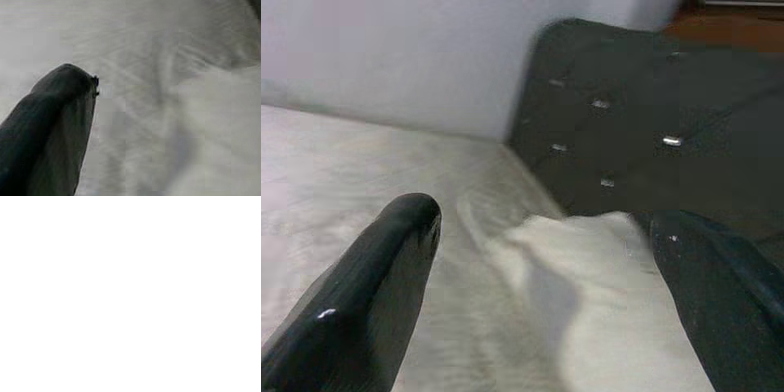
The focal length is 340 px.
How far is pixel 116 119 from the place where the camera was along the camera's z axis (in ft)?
2.33

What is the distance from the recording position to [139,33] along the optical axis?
39.22 inches

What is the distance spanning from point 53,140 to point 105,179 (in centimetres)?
53.5

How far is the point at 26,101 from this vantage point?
0.08 meters

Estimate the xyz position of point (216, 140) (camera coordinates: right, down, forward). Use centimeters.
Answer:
(11.0, 5.4, 42.7)

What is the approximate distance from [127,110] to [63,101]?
25.62 inches

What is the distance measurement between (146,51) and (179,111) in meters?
0.43

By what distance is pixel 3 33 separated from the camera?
1.04 metres

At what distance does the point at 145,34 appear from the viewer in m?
0.99

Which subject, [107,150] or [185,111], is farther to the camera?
[107,150]

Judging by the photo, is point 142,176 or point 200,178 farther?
point 142,176

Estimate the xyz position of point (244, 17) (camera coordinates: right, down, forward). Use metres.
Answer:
(0.362, -0.255, 1.033)

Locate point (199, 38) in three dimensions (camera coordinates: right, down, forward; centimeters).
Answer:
(19.8, -17.1, 95.4)

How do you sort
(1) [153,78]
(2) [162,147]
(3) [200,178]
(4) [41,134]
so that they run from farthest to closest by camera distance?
1. (1) [153,78]
2. (2) [162,147]
3. (3) [200,178]
4. (4) [41,134]

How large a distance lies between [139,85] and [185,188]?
1.434 ft

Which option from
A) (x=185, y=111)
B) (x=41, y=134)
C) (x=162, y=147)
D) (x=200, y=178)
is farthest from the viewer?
(x=162, y=147)

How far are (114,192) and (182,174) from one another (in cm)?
20.1

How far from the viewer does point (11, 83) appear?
83.2 cm

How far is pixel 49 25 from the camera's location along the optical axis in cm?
107.0

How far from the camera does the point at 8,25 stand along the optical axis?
1078 mm

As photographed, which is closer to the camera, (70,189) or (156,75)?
(70,189)

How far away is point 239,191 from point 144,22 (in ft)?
2.52

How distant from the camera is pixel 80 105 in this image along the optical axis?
0.09m
